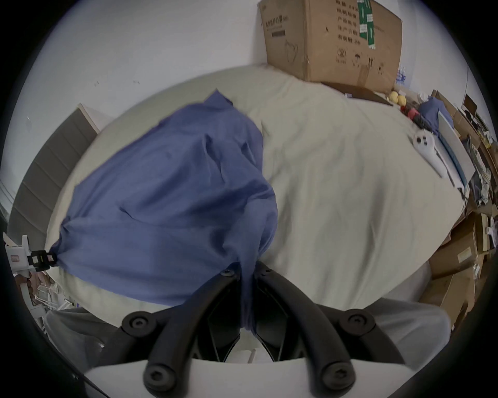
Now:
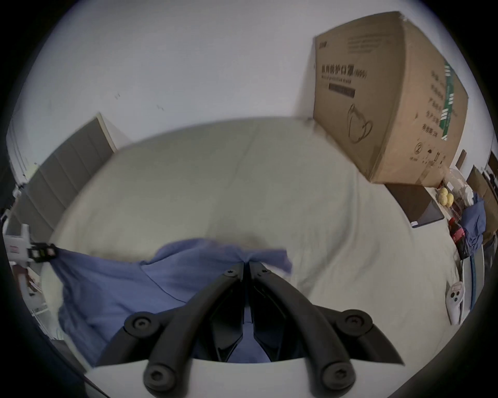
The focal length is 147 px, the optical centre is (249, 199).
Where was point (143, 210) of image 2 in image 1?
[139, 128]
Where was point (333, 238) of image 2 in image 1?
[271, 97]
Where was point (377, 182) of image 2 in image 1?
[312, 81]
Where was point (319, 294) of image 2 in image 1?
[263, 114]
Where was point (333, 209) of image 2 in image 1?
[272, 90]
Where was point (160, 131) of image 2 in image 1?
[138, 101]
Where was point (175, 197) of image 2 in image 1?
[162, 113]
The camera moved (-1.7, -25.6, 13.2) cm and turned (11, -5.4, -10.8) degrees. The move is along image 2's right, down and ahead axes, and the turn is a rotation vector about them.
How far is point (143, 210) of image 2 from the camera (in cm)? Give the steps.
Same point in image 1: (139, 128)
Lens distortion: too large to triangulate
Depth ~ 32.1 cm
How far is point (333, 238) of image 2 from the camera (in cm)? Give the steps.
Same point in image 1: (271, 97)
Lens distortion: too large to triangulate
Depth ~ 23.4 cm
